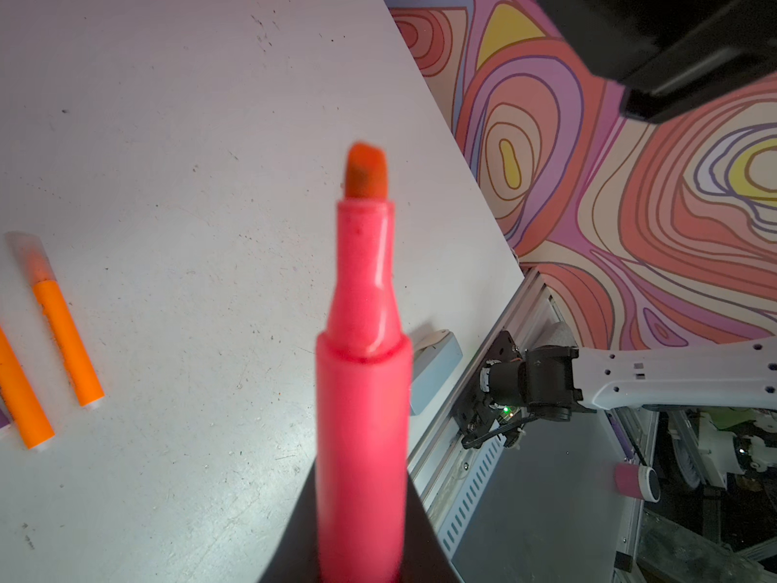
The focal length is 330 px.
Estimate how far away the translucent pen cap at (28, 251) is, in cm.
24.0
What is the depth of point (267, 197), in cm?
38.1
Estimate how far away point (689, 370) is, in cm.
31.9
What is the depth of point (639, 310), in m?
0.621
